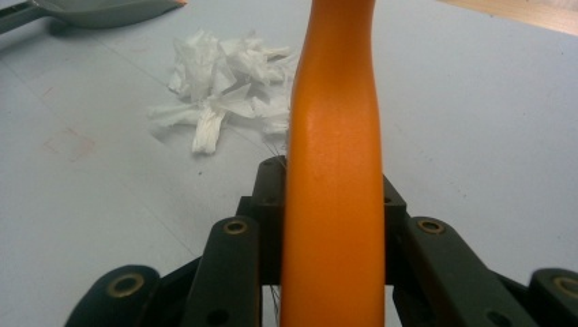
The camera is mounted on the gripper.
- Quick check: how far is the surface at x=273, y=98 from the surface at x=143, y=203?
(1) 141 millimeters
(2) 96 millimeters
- (1) 141 millimeters
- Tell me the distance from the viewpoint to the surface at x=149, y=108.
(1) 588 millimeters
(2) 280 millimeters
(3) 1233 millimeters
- (2) 280 millimeters
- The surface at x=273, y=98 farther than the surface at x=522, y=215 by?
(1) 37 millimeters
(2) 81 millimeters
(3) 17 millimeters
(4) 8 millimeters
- (2) 81 millimeters
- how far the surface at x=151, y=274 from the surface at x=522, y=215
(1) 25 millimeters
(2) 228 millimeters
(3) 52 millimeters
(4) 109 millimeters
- (2) 228 millimeters
